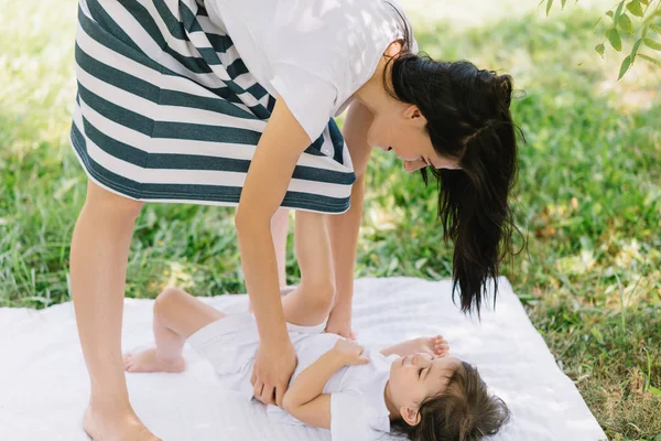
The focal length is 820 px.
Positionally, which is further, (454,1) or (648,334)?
(454,1)

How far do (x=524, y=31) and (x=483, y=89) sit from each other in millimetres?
3667

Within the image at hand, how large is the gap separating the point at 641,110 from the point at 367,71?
2827mm

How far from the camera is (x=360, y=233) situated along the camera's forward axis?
3396 mm

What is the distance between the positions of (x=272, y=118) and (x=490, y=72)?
0.52 metres

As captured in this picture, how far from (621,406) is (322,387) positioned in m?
0.90

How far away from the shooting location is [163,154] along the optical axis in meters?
1.91

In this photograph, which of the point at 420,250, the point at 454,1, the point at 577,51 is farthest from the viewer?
the point at 454,1

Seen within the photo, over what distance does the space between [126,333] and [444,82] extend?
138 cm

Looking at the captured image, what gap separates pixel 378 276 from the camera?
123 inches

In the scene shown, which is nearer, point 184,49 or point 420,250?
point 184,49

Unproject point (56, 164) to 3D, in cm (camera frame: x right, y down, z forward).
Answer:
(-122, -25, 365)

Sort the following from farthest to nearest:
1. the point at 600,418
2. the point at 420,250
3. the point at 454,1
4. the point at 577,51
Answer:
the point at 454,1
the point at 577,51
the point at 420,250
the point at 600,418

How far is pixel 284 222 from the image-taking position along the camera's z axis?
8.50ft

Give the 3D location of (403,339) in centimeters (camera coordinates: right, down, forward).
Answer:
(23, 38, 260)

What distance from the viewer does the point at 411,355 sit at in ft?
7.05

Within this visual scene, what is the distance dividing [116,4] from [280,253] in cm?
102

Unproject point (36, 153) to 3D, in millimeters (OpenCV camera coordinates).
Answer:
(-1323, -300, 3689)

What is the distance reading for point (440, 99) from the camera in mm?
1890

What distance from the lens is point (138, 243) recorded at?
10.6ft

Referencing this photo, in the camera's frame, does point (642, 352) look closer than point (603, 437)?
No

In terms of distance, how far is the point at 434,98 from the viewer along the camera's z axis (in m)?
1.89

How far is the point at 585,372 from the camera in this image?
8.37ft
